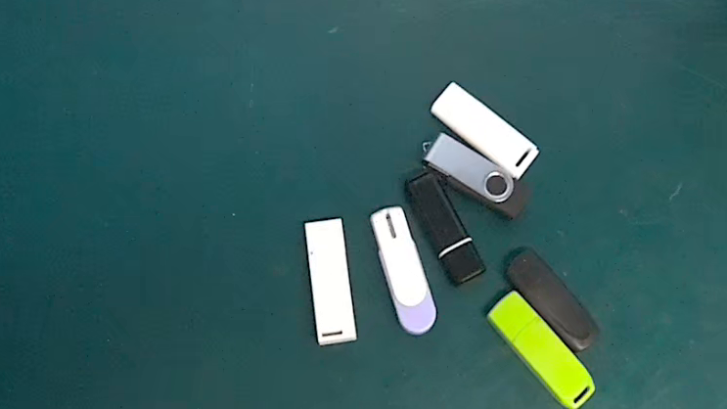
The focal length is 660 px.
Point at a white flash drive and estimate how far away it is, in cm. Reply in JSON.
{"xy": [334, 307], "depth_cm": 30.5}
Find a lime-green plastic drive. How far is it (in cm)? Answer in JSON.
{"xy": [516, 320], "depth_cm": 30.7}
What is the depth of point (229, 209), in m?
0.317
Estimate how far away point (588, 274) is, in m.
0.318
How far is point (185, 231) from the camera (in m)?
0.314
